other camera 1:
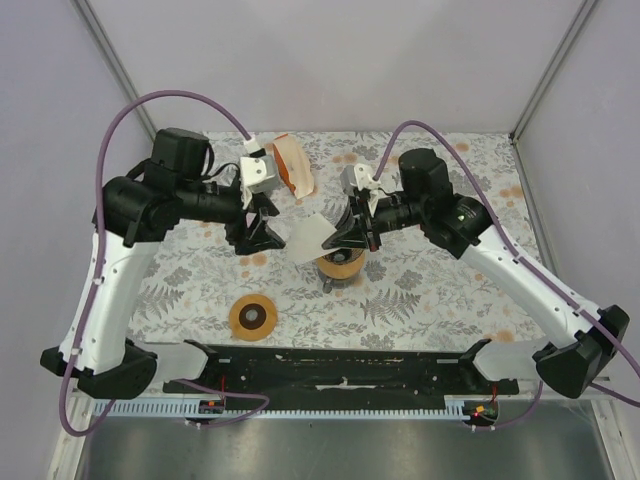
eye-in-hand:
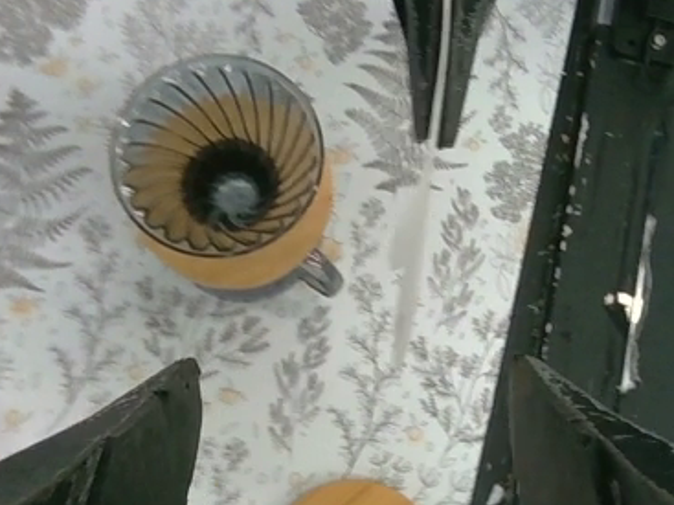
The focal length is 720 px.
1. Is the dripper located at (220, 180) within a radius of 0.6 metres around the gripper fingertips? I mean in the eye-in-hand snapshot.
Yes
